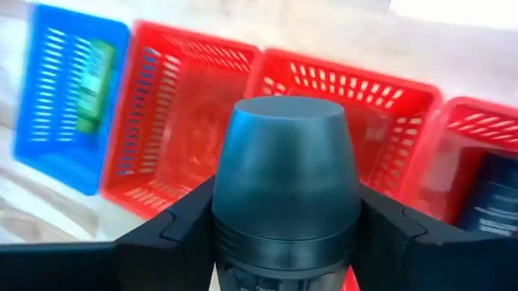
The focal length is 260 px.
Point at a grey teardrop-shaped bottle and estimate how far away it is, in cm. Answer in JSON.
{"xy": [286, 203], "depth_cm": 6.7}
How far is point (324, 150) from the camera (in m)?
0.069
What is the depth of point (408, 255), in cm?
6.0
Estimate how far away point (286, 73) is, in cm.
19.7
